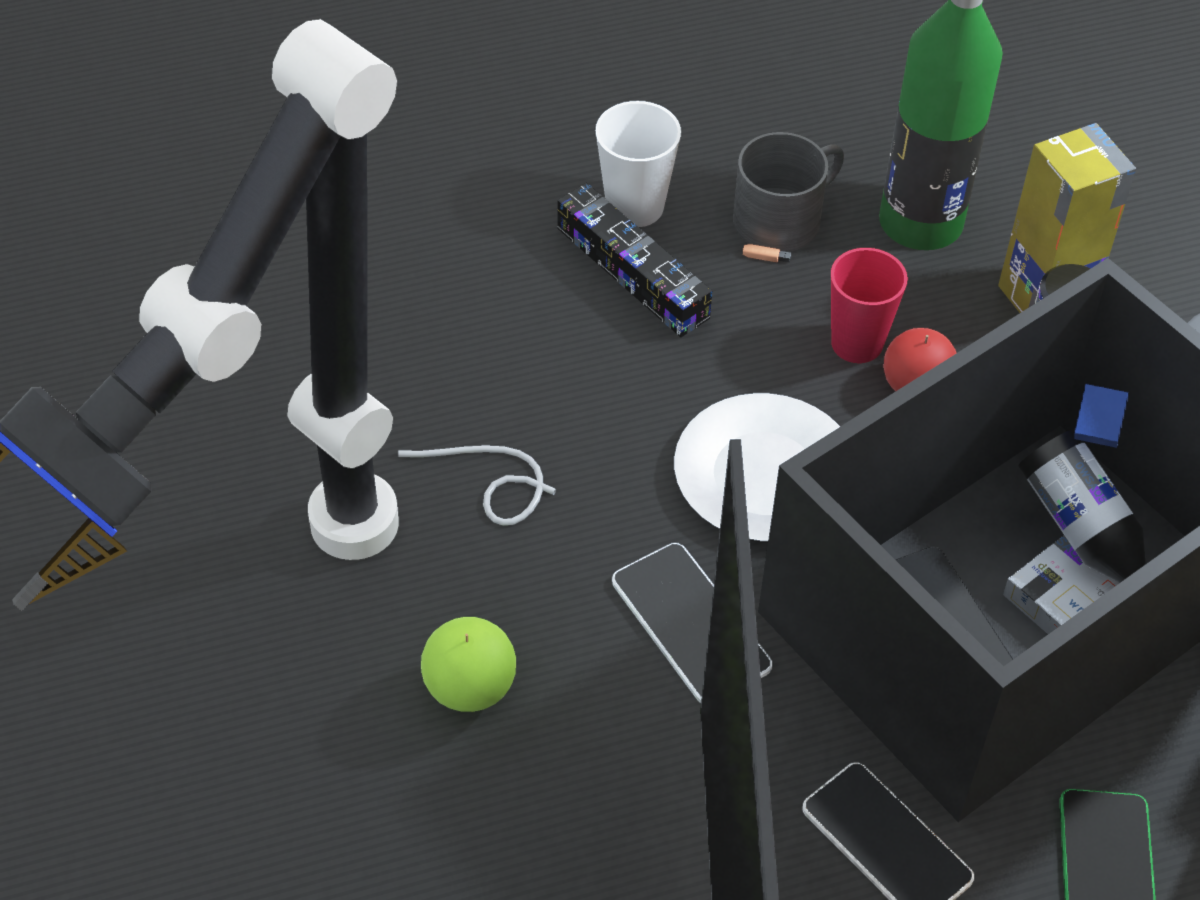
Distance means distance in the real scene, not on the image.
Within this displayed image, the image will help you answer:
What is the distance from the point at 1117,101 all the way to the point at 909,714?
871mm

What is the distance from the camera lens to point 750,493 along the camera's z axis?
193.4cm

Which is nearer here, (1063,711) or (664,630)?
(1063,711)

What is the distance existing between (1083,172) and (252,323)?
81.7cm

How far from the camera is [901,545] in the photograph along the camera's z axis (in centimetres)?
190.3

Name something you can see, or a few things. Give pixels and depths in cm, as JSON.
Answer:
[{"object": "box", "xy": [634, 259], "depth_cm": 205.5}, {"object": "block", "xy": [1101, 415], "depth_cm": 181.6}]

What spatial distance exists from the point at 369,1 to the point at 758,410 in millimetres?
720

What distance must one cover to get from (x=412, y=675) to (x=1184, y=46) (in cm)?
115.8

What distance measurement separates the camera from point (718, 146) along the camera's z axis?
7.263ft

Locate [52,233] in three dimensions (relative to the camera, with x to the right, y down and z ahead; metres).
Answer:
(-0.559, -0.221, 2.123)

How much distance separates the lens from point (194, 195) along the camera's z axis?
7.080 feet

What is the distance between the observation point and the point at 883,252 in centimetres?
199.1

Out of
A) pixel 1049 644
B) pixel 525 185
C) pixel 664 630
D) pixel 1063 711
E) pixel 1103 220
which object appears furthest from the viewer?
pixel 525 185

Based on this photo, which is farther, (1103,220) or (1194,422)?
(1103,220)

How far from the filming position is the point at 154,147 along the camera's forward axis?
7.215 ft

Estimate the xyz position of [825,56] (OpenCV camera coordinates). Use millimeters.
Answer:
(250, -436, 2301)

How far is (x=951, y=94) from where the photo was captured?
6.420 ft

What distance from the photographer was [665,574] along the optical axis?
1873mm
